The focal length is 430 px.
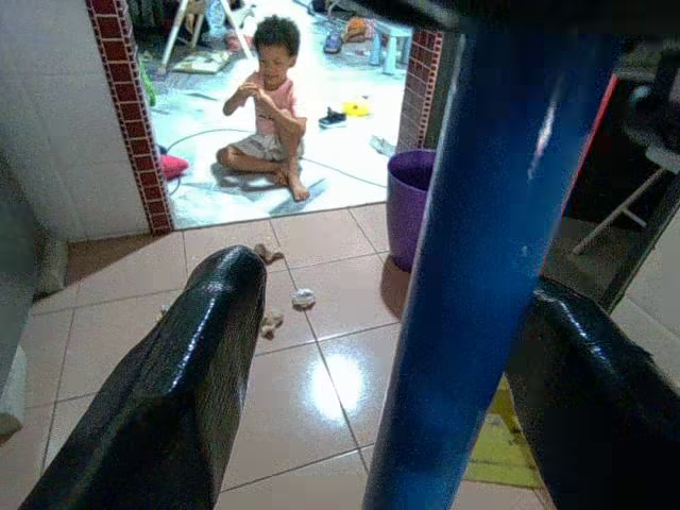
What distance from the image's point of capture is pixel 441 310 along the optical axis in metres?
0.072

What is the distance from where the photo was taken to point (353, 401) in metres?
0.912

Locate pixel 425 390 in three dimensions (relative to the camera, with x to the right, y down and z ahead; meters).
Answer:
(0.016, 0.026, 0.081)

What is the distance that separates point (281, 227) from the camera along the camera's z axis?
4.278ft

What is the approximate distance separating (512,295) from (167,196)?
1279 mm

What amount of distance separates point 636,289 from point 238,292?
105.8 cm

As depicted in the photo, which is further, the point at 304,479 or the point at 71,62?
the point at 71,62

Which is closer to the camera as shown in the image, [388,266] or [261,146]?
[388,266]

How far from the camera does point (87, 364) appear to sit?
36.30 inches

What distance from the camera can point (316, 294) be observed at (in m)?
1.111

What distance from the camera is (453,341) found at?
0.073 m

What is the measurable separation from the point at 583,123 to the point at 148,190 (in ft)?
4.119

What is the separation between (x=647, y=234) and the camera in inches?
34.41

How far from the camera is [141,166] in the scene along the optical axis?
1135 mm

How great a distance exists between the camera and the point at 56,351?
37.03 inches

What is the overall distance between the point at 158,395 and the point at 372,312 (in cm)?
104.4

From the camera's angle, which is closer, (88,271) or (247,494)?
(247,494)

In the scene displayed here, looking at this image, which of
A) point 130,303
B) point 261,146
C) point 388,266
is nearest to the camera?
point 130,303

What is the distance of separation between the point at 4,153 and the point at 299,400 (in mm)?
890

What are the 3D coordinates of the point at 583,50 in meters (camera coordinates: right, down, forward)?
(0.034, -0.029, 0.058)

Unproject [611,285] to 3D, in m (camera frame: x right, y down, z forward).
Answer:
(0.613, 0.066, 0.951)

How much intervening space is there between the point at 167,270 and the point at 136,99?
43.9cm

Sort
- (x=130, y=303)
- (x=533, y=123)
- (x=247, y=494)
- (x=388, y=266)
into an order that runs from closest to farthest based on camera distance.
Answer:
(x=533, y=123), (x=247, y=494), (x=130, y=303), (x=388, y=266)
